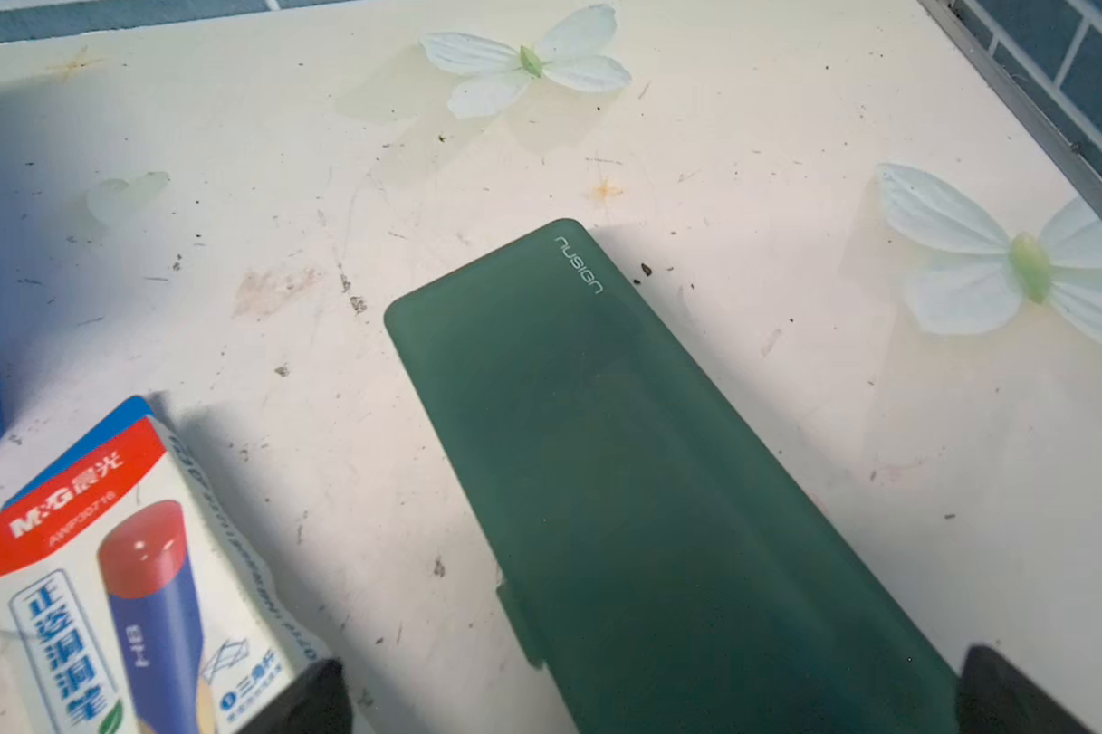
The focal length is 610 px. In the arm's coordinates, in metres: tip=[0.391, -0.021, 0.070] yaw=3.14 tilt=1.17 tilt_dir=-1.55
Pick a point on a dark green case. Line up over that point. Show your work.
Dark green case: at (758, 691)
Where the gripper would land: (648, 725)
Offset right in the picture ≈ 0.023 m
Offset up in the picture ≈ 0.006 m
Picture right, in the arm's axes = (cos(yaw), sin(yaw)) = (cos(3.14), sin(3.14)) = (-1.000, 0.002)
Picture up, in the arm's axes = (-sin(yaw), cos(yaw)) = (-0.002, -1.000)
Move = offset right · picture right + offset up · picture up = 0.023 · (-1.000, 0.002) + 0.006 · (-0.002, -1.000) = (-0.023, -0.006) m
New position = tip + move = (0.391, -0.021) + (-0.023, -0.006) = (0.368, -0.027) m
Length of the move = √((-0.023)² + (-0.006)²) = 0.024 m
Lined up before moving (within 0.02 m)? 0.024 ≥ 0.02, so no
